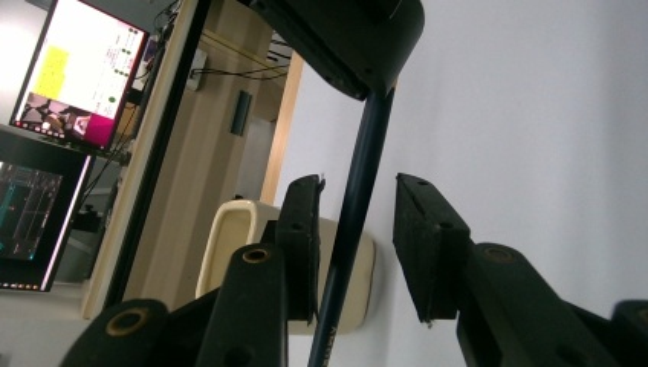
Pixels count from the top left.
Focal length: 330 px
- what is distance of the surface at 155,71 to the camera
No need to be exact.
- approx. 5 feet
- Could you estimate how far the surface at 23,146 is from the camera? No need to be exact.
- approx. 4 feet
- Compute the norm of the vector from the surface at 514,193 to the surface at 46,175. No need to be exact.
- approx. 6 feet
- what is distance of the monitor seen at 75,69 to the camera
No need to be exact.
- approx. 5 feet
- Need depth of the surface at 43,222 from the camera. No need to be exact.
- approx. 4 feet
